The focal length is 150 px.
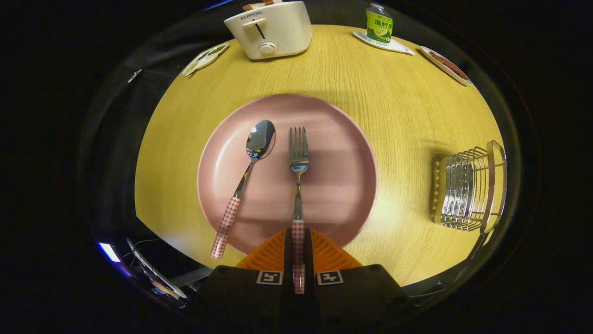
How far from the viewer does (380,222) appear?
14.4 centimetres

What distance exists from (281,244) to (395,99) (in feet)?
0.81

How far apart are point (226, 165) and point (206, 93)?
0.686 ft

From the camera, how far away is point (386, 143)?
15.6 centimetres

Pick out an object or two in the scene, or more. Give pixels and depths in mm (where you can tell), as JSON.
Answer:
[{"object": "wire cutlery holder", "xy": [468, 189]}, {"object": "pink plate", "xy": [343, 186], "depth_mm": 154}, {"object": "small dish", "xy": [206, 58]}, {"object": "white toaster", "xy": [271, 30]}, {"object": "green-labelled bottle", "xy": [379, 22]}, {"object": "spoon", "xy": [252, 162], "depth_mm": 172}]

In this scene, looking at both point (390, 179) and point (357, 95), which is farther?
point (357, 95)

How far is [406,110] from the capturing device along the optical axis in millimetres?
156

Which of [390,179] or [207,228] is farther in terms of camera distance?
[207,228]

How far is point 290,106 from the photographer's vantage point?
167mm

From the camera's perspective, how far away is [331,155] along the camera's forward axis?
16.1cm

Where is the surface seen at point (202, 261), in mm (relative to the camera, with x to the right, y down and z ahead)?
(-170, 177, 177)

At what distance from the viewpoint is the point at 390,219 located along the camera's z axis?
143mm

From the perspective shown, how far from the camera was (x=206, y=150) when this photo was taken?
6.41 inches

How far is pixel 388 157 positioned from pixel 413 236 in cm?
11.9

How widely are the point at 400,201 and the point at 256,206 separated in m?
0.17

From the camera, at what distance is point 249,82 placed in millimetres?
208

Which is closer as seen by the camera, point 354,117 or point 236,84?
point 354,117

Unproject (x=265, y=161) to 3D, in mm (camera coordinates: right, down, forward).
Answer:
(-40, -16, 173)
